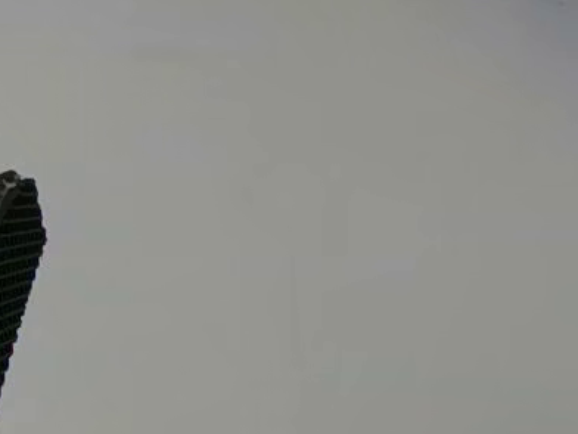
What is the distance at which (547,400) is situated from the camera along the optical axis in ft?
0.901

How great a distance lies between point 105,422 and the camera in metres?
0.268

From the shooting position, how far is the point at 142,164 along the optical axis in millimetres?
367

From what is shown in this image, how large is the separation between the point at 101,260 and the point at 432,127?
0.478 ft

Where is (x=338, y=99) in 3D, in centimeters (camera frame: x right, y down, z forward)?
(2.1, -4.9, 40.5)

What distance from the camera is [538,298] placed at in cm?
30.9

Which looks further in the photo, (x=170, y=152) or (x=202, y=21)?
(x=202, y=21)

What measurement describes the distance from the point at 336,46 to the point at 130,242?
159 mm

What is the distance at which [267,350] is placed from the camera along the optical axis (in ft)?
0.952

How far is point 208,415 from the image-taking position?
0.887 ft

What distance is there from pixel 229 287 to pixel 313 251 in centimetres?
3.3

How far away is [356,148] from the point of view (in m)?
0.375

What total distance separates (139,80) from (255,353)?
0.168 m

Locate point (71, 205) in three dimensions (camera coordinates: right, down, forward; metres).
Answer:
(-0.077, -0.004, 0.347)

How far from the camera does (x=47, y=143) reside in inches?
14.85

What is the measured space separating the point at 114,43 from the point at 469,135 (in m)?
0.168

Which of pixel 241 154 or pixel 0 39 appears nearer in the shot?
pixel 241 154

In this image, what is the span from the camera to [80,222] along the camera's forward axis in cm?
33.9

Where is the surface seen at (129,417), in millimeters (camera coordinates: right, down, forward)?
(-45, 56, 270)

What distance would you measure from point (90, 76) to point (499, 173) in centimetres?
17.9
